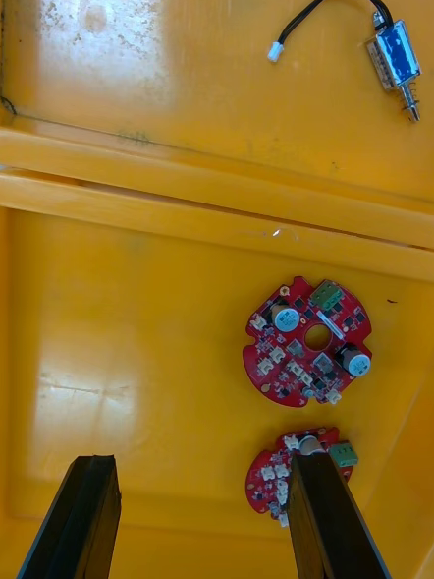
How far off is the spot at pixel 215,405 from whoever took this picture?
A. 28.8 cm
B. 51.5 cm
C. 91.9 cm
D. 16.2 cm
A. 28.8 cm
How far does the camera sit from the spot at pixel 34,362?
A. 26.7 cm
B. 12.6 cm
A. 26.7 cm
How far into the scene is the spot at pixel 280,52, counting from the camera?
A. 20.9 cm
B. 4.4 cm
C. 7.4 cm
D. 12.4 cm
A. 20.9 cm
